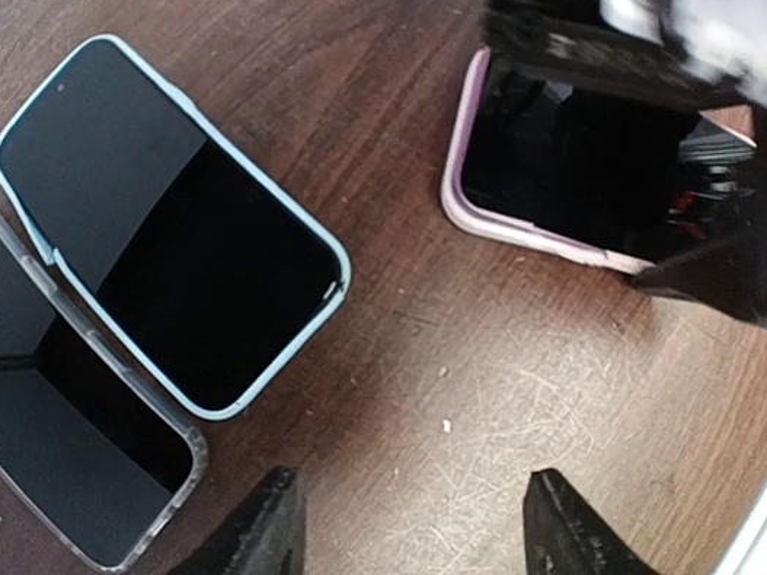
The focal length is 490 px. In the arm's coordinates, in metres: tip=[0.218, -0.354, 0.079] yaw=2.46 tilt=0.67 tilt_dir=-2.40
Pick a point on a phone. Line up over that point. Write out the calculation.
Phone: at (593, 178)
Going straight down, the gripper lands at: (392, 439)
Offset right in the picture: about 0.072 m
Offset up in the picture: about 0.092 m
Picture right, in the arm's axes = (cos(yaw), sin(yaw)) = (cos(2.46), sin(2.46)) = (-0.777, 0.630)
Picture up, in the arm's axes = (-sin(yaw), cos(yaw)) = (-0.630, -0.777)
Move = offset right * picture right + offset up * picture up = 0.072 * (-0.777, 0.630) + 0.092 * (-0.630, -0.777) = (-0.114, -0.026) m
New position = tip + move = (0.218, -0.354) + (-0.114, -0.026) = (0.104, -0.380) m
Length of the move = sqrt((-0.114)^2 + (-0.026)^2) = 0.117 m
Lined up before moving (within 0.02 m)? 0.117 >= 0.02, so no
